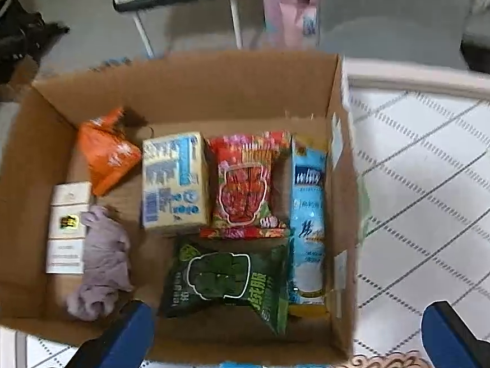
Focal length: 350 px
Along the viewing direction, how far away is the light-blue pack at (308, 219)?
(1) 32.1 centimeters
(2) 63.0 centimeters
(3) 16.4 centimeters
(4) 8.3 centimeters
1

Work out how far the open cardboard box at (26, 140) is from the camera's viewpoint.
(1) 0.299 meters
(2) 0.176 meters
1

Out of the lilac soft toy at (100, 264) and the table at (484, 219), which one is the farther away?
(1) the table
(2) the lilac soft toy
1

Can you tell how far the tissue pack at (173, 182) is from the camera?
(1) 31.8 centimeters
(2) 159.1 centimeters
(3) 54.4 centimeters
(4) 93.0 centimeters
1

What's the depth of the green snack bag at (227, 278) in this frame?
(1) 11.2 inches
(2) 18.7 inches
1

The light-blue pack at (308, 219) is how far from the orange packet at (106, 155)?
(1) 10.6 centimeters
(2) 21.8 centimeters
2

